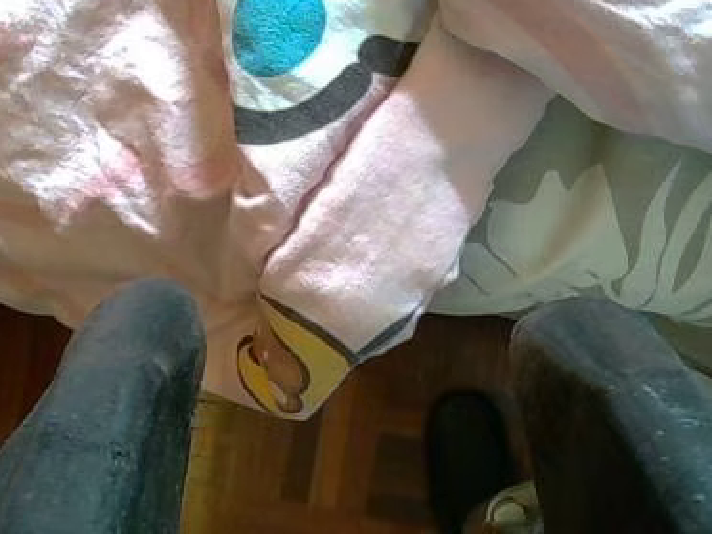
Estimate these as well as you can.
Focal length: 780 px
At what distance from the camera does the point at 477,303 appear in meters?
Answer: 0.308 m
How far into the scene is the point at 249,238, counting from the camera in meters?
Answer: 0.229 m
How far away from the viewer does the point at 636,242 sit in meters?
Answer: 0.270 m
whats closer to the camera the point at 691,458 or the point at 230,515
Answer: The point at 691,458
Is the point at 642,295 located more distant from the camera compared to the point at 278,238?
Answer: Yes
